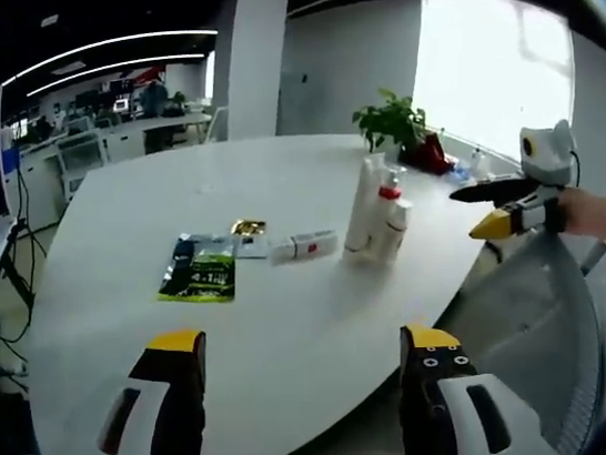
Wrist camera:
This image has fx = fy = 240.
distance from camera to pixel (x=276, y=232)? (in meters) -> 0.457
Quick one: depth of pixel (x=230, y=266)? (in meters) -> 0.359
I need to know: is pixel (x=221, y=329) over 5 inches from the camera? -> yes
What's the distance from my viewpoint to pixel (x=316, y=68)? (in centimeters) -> 286.0
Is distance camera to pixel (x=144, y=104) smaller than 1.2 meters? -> no
